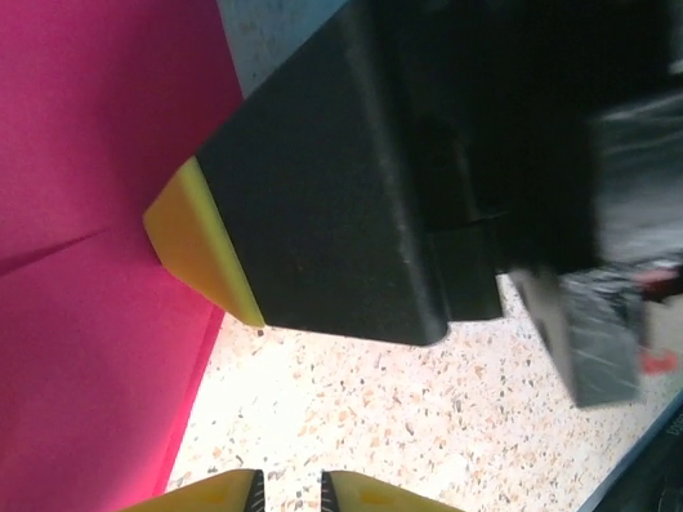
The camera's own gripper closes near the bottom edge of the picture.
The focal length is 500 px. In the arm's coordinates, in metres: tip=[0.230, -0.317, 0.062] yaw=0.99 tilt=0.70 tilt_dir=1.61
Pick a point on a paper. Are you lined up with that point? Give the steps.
Paper: at (30, 194)
Going straight down, the gripper lands at: (188, 421)
Offset right in the image ≈ -0.036 m
Offset up in the image ≈ 0.057 m
Image right, in the arm's axes = (cos(yaw), sin(yaw)) = (cos(0.99), sin(0.99)) = (0.549, 0.836)
Image up, in the arm's axes = (-sin(yaw), cos(yaw)) = (-0.836, 0.549)
Move = offset right × image right + offset up × image up = -0.036 × (0.549, 0.836) + 0.057 × (-0.836, 0.549) = (-0.067, 0.001) m
New position = tip + move = (0.230, -0.317) + (-0.067, 0.001) = (0.163, -0.316) m
Distance to move = √((-0.067)² + 0.001²) = 0.067 m
Lined up (within 0.02 m)? 0.067 ≥ 0.02, so no
